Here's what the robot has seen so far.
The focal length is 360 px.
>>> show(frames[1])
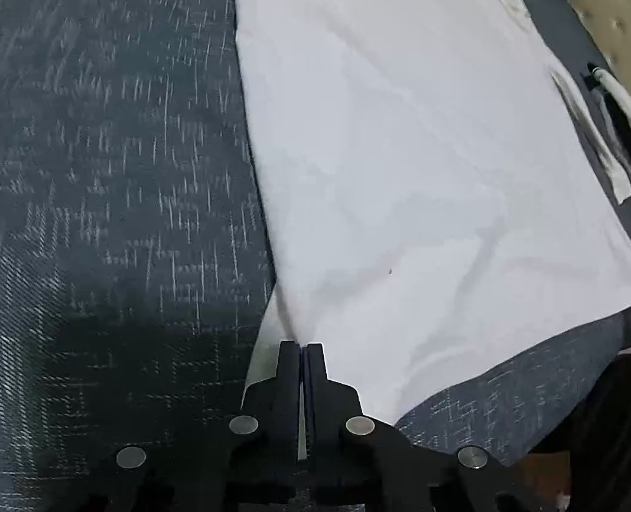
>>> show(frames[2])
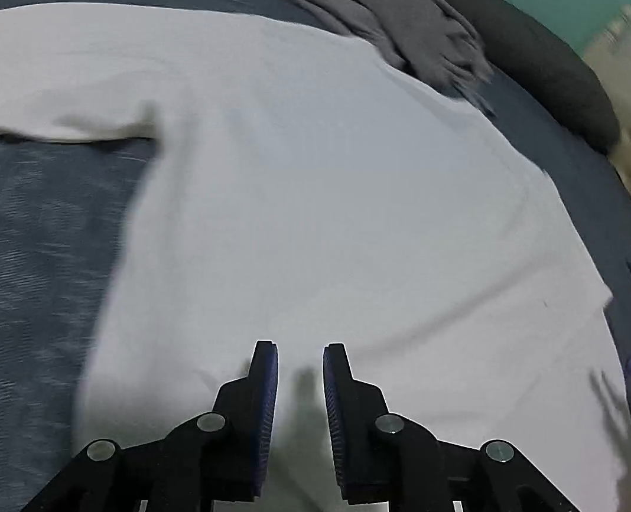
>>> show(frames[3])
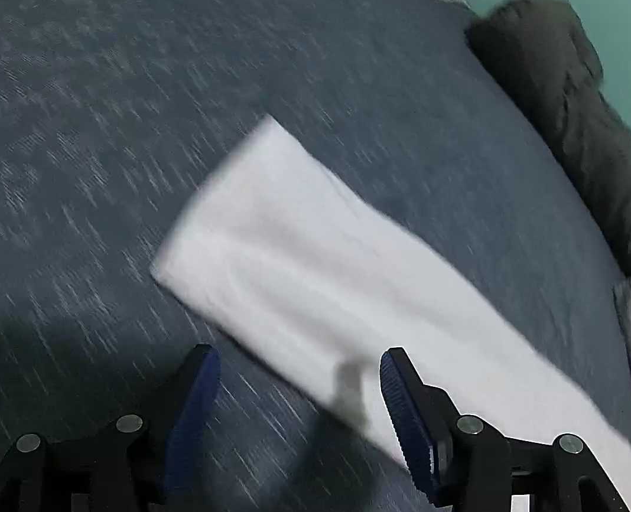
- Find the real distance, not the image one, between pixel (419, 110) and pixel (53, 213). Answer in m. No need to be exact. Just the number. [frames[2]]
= 0.34
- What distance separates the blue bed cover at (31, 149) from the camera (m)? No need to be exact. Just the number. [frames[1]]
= 0.10
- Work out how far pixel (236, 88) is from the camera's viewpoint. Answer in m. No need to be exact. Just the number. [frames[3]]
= 0.18
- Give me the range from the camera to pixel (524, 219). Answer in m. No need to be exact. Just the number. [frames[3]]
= 0.34
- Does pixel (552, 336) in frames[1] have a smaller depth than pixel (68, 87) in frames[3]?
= no
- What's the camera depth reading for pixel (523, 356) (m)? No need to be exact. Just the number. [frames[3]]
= 0.22
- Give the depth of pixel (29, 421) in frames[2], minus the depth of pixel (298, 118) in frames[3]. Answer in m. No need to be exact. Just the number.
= -0.11
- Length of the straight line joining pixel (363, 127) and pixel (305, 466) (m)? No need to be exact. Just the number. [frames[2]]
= 0.23
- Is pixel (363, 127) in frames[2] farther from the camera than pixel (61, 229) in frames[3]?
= yes
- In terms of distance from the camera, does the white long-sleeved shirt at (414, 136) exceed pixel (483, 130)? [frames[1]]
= no
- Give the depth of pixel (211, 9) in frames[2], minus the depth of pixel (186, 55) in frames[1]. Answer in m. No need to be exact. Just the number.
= 0.14
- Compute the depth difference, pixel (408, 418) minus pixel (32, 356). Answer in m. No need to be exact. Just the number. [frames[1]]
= 0.06
